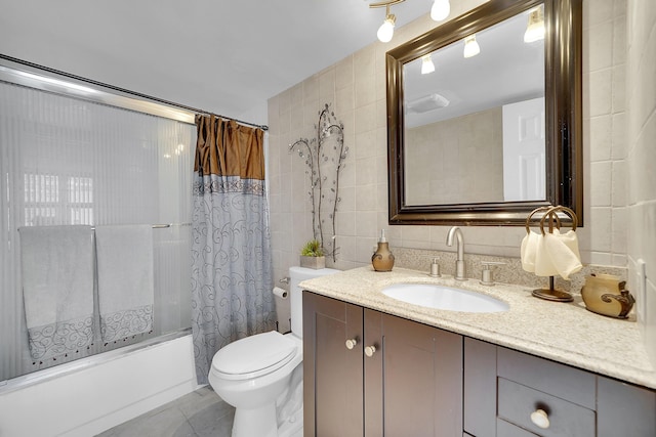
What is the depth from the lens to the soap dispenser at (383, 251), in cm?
132.6
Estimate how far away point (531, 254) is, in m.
0.881
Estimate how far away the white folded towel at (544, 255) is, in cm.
84.0
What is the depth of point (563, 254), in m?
0.812
